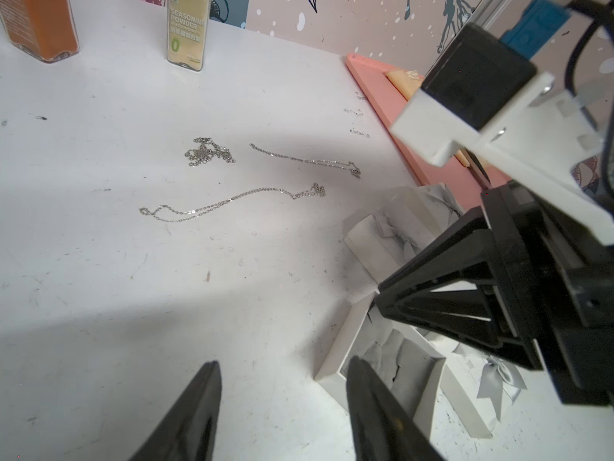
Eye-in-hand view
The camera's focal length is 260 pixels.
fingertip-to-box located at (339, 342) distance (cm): 11.7
